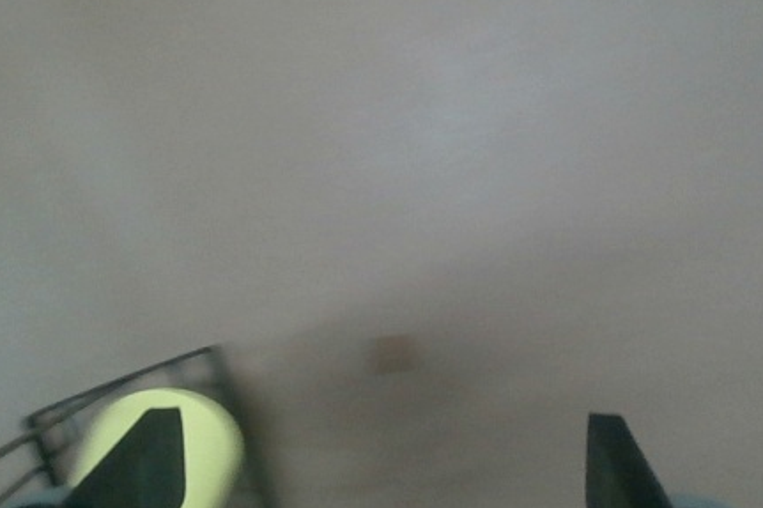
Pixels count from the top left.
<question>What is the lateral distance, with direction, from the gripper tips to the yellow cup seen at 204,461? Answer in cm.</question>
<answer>left by 10.4 centimeters</answer>
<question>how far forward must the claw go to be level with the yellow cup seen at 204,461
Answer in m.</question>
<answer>0.169 meters</answer>
